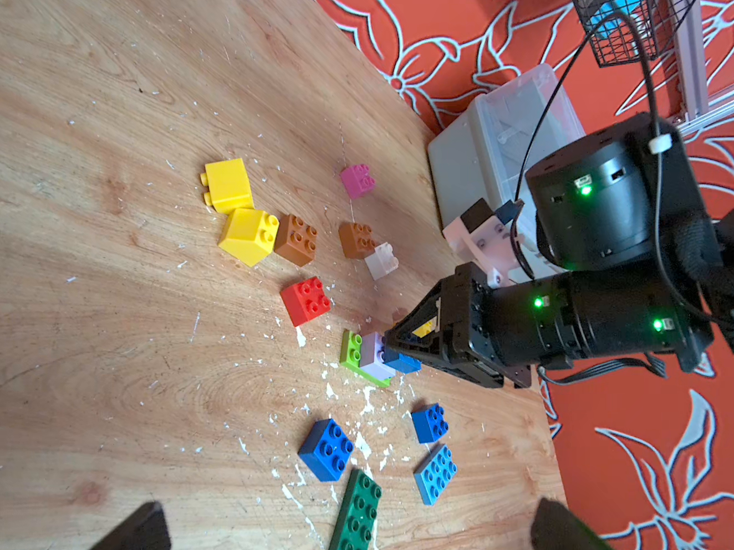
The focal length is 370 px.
### Suppose a depth sensor read the blue brick at x=325, y=453 as exactly as far away as the pink brick at x=358, y=181, and the reading for the pink brick at x=358, y=181 was accurate. Was the reading for the blue brick at x=325, y=453 too high or too low?
too high

### If the picture were flipped upside down, would the pink brick at x=358, y=181 be below the blue brick at x=325, y=453?
yes

### Would a depth camera at this viewpoint give the blue brick at x=325, y=453 a lesser depth reading than the pink brick at x=358, y=181?
yes

